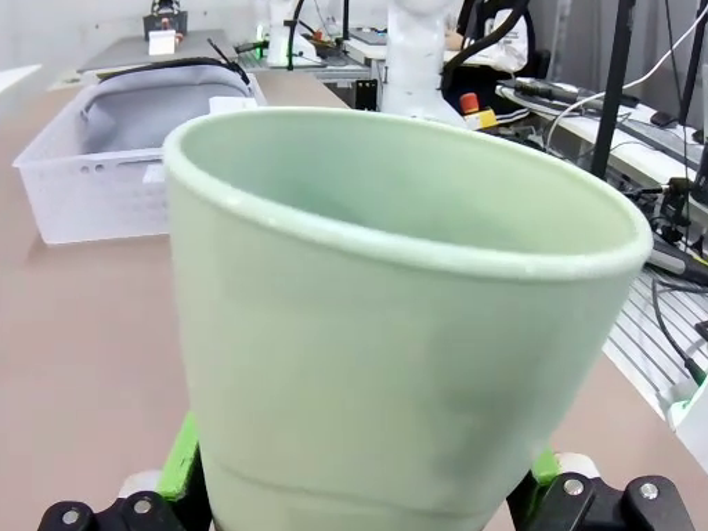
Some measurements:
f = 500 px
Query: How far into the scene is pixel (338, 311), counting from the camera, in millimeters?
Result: 57 millimeters.
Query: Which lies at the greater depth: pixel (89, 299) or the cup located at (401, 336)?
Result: Pixel (89, 299).
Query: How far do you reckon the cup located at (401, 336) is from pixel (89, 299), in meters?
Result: 0.306 meters.
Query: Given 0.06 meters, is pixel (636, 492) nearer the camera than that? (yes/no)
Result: No.
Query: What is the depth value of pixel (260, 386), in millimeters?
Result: 66 millimeters.
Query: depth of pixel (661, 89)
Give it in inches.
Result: 99.8 inches.
